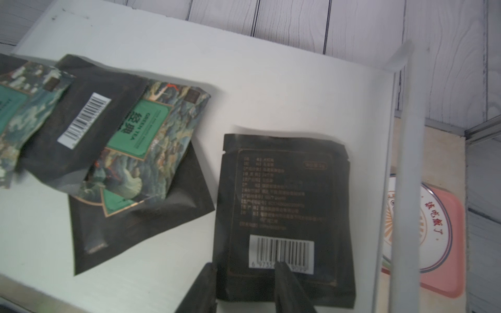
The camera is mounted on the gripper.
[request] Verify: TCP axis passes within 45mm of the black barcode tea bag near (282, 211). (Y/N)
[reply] Y
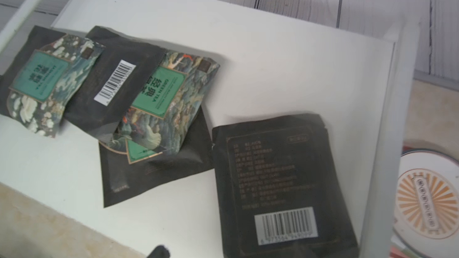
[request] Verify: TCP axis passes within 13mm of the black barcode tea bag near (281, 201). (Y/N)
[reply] N
